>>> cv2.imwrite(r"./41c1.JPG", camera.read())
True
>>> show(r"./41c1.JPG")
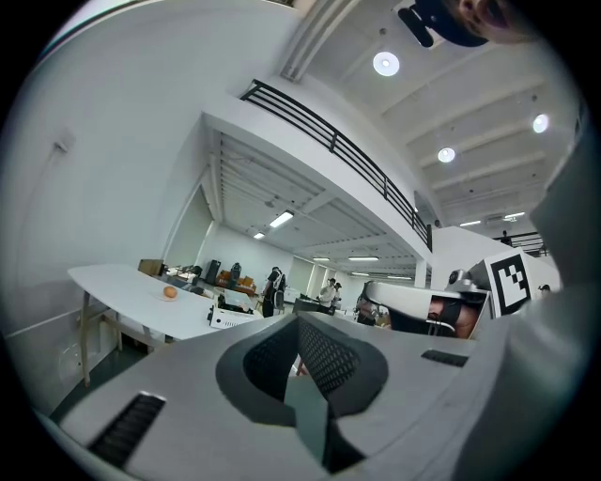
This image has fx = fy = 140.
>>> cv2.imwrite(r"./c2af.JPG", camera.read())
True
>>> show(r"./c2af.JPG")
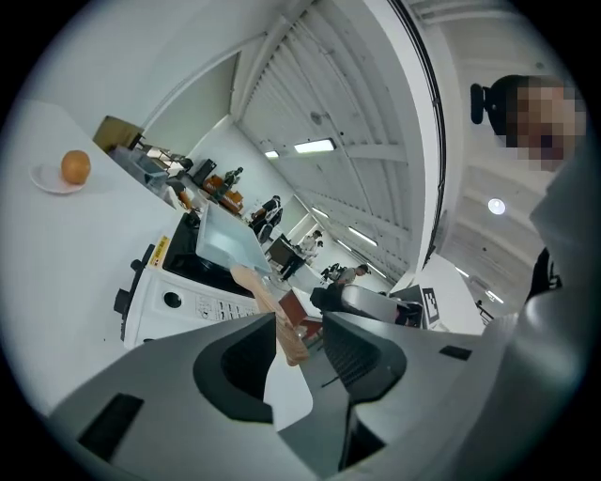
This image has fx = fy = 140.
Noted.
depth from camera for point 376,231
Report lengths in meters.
Approx. 3.91 meters.
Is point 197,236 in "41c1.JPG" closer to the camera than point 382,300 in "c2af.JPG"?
No.
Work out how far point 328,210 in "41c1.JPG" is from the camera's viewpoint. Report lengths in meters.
Approx. 3.02 meters.
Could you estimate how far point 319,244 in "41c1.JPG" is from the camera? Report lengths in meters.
Approx. 5.34 meters.
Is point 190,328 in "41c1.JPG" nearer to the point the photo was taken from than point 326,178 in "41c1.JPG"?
Yes.
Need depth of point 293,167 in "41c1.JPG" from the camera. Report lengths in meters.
Approx. 1.70 meters.
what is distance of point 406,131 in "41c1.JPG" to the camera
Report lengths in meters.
Approx. 3.08 meters.
